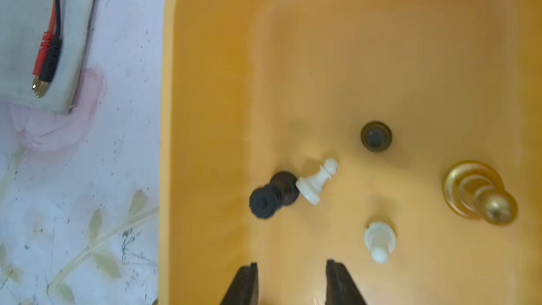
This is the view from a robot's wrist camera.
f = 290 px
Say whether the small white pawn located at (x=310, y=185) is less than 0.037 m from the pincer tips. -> no
